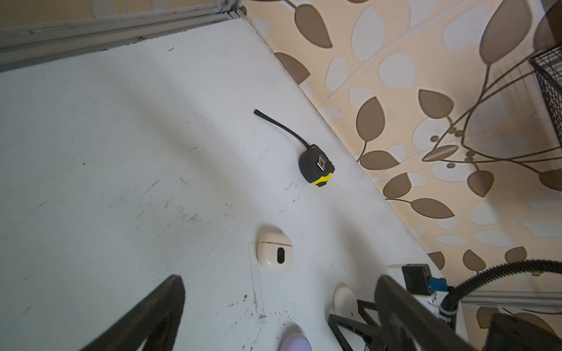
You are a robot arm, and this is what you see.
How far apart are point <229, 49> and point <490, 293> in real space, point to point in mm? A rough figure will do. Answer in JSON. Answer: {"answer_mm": 1079}
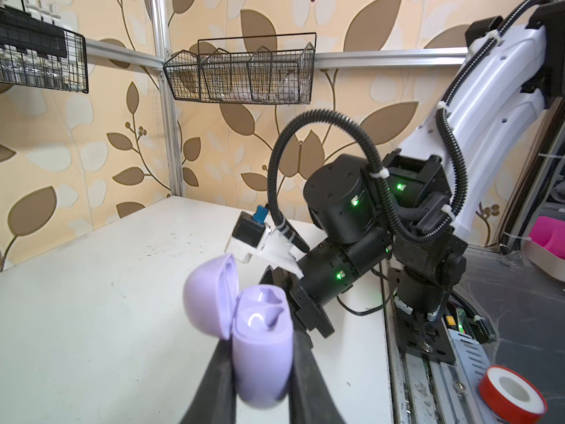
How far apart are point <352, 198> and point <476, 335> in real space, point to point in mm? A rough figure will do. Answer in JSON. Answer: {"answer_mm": 344}
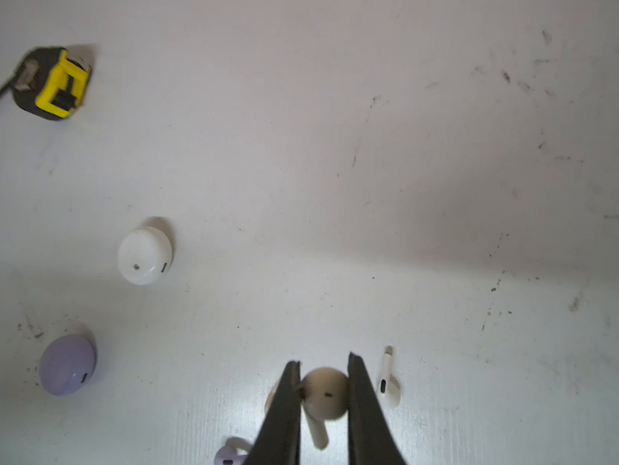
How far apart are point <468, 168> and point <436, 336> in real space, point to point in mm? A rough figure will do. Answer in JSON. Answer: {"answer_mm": 116}
